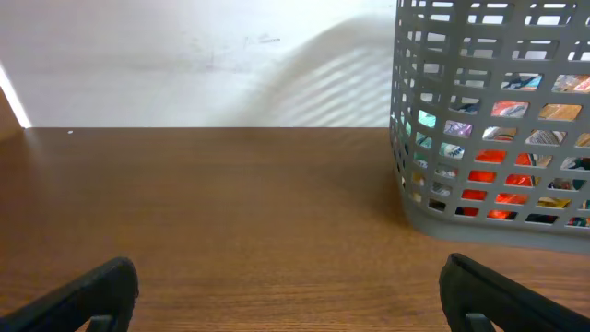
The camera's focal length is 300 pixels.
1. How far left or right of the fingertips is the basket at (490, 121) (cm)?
The horizontal offset in the image from the tool tip to the basket at (490, 121) is 16.3 centimeters right.
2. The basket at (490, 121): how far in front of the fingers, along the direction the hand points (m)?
The approach depth from the fingertips to the basket at (490, 121) is about 0.170 meters.
